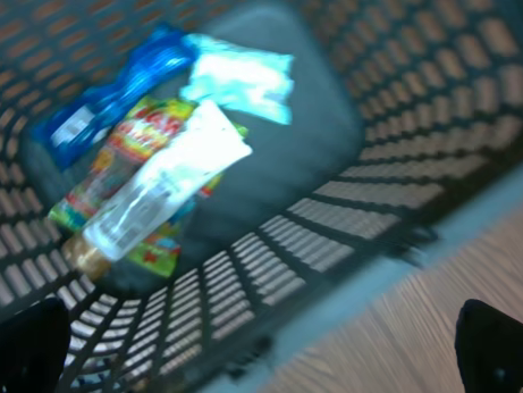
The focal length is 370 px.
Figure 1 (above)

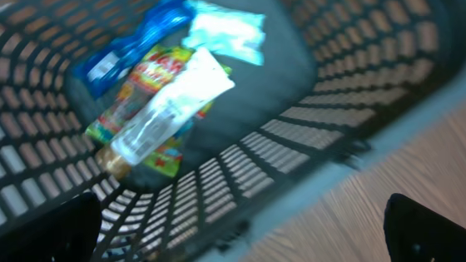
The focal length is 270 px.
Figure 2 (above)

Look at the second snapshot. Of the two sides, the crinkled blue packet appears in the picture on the left.
